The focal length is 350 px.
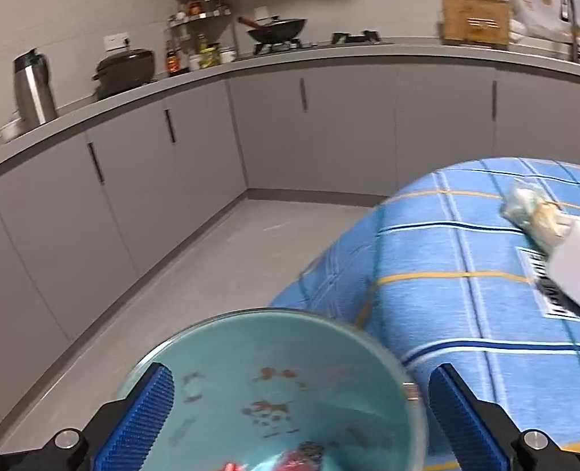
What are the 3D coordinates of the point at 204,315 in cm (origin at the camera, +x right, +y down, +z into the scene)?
(-30.6, 27.9, 120.6)

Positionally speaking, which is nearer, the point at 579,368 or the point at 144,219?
the point at 579,368

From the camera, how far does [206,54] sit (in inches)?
66.94

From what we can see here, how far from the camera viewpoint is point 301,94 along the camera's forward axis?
151.9cm

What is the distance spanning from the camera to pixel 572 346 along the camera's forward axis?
17.7cm

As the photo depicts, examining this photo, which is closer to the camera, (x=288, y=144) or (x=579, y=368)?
(x=579, y=368)

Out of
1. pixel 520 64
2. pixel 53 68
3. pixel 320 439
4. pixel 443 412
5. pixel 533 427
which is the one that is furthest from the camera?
pixel 53 68

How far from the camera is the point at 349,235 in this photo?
41.4cm

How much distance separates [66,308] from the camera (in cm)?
100.6

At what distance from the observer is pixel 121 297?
1236 mm

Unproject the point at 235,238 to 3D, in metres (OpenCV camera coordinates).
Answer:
(-0.252, 0.013, 1.633)

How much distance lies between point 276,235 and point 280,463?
1.32 meters

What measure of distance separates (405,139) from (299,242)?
64.6 cm

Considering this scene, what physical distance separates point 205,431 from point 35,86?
43.14 inches

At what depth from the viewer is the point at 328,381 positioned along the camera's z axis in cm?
29.3

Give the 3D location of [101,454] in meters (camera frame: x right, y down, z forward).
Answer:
(-0.044, 0.048, 0.060)

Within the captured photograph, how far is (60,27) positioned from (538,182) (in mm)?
1952

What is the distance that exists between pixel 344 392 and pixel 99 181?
1126 mm

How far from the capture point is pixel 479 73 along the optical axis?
112.5 centimetres

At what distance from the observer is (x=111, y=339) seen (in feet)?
3.73

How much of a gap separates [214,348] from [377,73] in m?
1.36

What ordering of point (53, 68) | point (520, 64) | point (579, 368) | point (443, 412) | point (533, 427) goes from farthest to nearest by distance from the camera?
point (53, 68)
point (520, 64)
point (579, 368)
point (533, 427)
point (443, 412)
